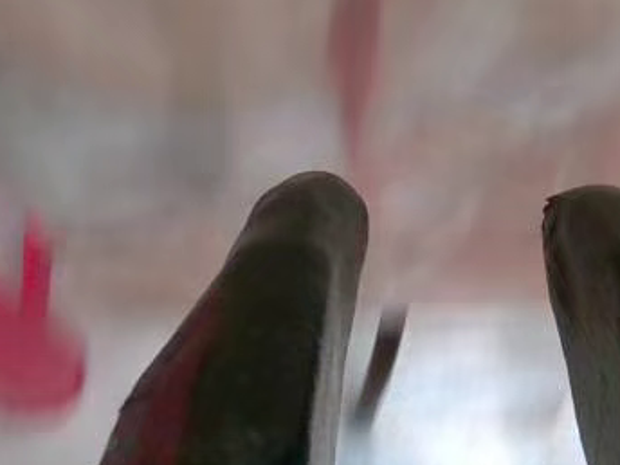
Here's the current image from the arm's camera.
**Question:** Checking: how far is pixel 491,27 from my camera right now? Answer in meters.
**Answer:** 0.184 meters

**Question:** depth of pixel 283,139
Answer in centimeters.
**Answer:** 25.1 centimeters

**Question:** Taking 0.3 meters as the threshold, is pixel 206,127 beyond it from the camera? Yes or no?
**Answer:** No

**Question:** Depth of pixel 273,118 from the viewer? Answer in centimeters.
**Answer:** 23.6 centimeters

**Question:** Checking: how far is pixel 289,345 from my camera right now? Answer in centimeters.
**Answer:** 6.2 centimeters

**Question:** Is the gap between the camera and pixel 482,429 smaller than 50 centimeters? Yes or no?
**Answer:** No

